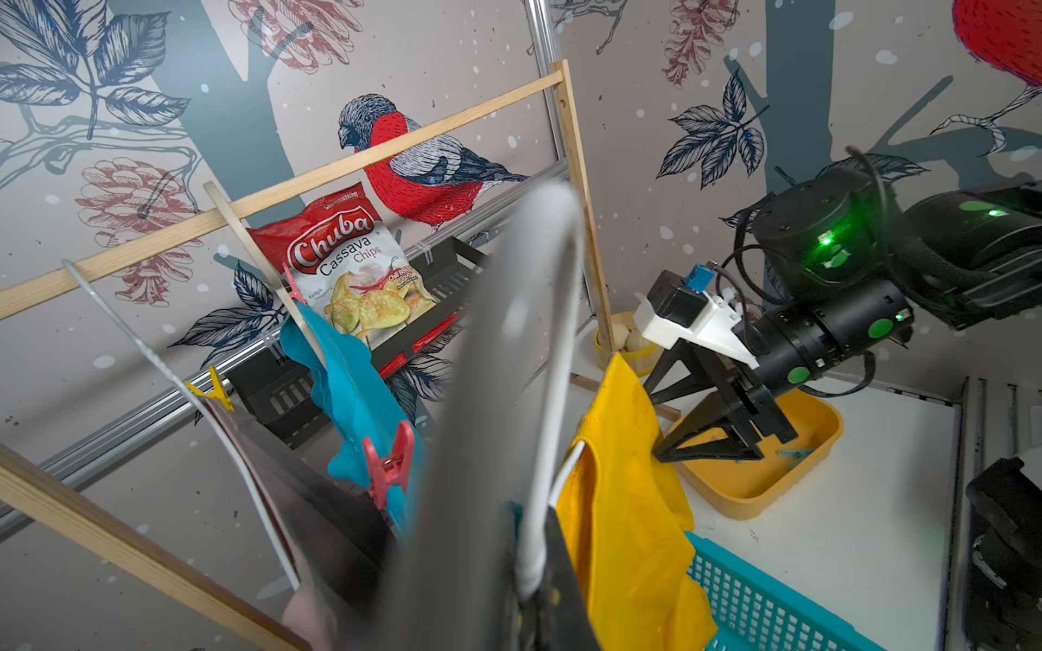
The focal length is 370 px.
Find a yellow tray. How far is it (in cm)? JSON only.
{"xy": [739, 486], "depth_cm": 58.3}
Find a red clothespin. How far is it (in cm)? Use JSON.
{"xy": [388, 471], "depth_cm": 19.1}
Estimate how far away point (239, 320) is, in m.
0.546
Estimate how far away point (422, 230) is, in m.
0.727
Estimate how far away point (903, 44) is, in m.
0.479
